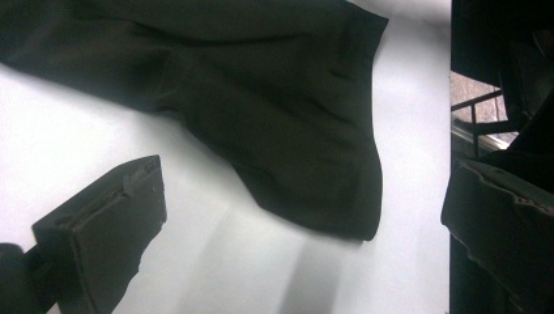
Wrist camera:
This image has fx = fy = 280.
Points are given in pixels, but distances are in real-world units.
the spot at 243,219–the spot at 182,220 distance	0.029 m
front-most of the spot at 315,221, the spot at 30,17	The spot at 315,221
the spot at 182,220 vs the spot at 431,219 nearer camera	The spot at 182,220
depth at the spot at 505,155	0.286 m
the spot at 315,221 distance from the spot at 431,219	0.075 m
